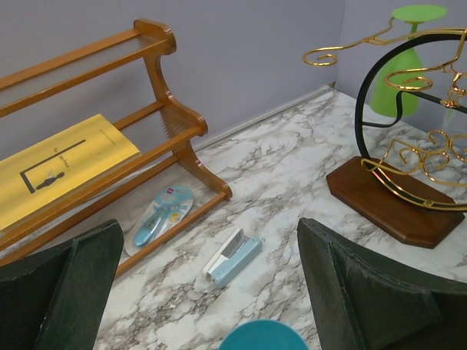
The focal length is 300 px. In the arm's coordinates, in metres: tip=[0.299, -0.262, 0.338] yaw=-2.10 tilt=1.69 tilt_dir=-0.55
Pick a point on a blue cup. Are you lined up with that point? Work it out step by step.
Blue cup: pixel (261, 343)
Spot straight below the gripper: (239, 349)
Offset right in the image ~ 0.021 m
Offset up in the image ~ 0.006 m
Image right, in the arm's axes = (cos(yaw), sin(yaw)) = (cos(-2.10), sin(-2.10)) = (-0.505, -0.863)
Image up, in the arm's axes = (-sin(yaw), cos(yaw)) = (0.863, -0.505)
Move = offset right * image right + offset up * image up = 0.021 * (-0.505, -0.863) + 0.006 * (0.863, -0.505) = (-0.005, -0.021) m
Goal = tip + move = (0.299, -0.262) + (-0.005, -0.021) = (0.294, -0.283) m
Distance to move = sqrt((-0.005)**2 + (-0.021)**2) = 0.022 m
Lined up (within 0.02 m)? 0.022 >= 0.02, so no
